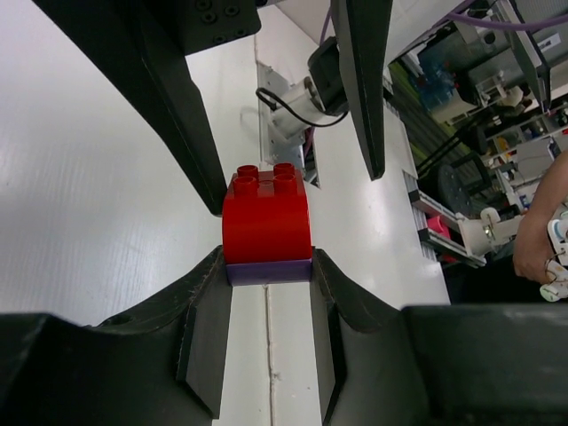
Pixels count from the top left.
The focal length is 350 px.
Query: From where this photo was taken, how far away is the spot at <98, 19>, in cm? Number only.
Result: 10.0
